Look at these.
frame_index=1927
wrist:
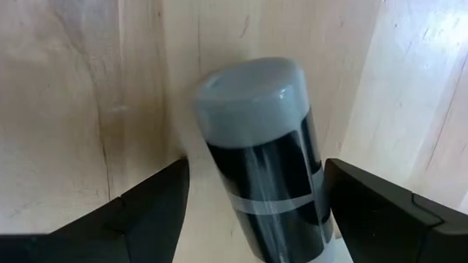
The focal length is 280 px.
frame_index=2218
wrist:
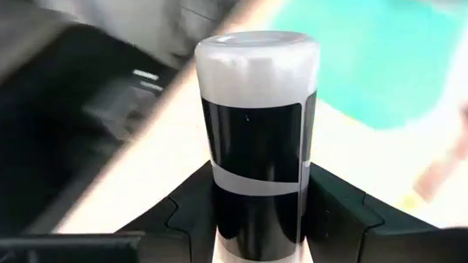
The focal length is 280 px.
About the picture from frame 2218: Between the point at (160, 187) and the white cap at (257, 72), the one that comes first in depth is the white cap at (257, 72).
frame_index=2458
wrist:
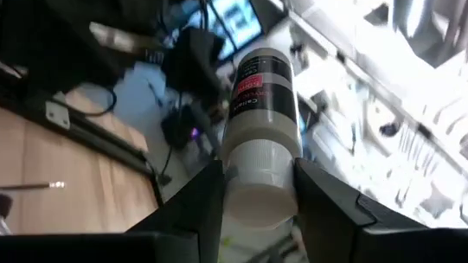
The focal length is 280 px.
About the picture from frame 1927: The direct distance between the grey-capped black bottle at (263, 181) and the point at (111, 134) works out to 2.1 inches.
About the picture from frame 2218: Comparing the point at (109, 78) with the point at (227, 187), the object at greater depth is the point at (109, 78).
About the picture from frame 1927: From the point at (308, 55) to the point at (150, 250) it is 3.1 inches.
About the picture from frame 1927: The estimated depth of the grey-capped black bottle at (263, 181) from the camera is 3.1 inches.
